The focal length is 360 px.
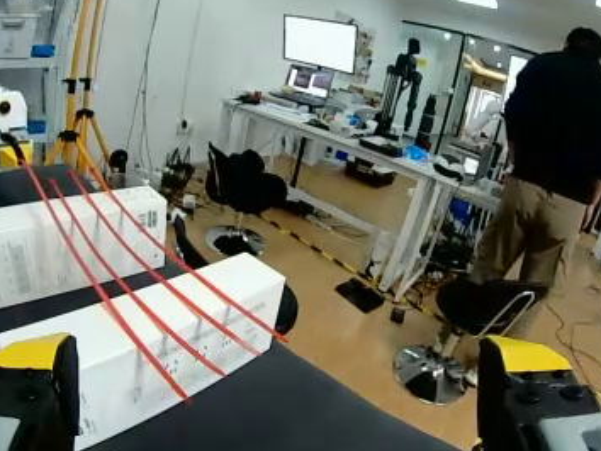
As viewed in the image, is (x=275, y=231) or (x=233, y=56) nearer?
(x=275, y=231)

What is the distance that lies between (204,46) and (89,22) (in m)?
1.08

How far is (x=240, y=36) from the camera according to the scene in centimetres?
295.7

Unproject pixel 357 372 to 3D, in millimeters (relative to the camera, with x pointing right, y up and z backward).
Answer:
(243, -621, -1410)

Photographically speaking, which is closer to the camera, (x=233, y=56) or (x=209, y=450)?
(x=209, y=450)

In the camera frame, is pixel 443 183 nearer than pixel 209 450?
No

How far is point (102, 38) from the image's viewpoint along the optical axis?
196.1 centimetres

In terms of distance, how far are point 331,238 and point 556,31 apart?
4.22m

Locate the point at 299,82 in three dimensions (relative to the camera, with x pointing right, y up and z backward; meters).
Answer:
(0.001, 1.058, -2.503)

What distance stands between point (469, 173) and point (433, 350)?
91.4cm

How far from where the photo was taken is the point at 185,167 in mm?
2927

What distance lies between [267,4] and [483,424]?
3.71 m

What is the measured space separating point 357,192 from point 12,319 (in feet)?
11.30

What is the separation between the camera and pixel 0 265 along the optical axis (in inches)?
12.14

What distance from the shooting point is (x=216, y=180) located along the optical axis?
1.82 meters

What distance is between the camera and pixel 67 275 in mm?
388

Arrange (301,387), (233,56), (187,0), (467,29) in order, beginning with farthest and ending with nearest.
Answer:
(467,29), (233,56), (187,0), (301,387)

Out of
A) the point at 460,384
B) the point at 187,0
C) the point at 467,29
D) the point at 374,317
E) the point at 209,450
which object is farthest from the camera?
the point at 467,29

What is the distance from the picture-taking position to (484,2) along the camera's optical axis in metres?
3.54

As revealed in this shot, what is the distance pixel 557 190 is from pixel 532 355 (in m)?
1.33

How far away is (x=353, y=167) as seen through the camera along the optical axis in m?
4.08

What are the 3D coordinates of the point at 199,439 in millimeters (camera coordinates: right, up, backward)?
(-89, -203, -281)

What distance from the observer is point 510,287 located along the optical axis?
989 millimetres
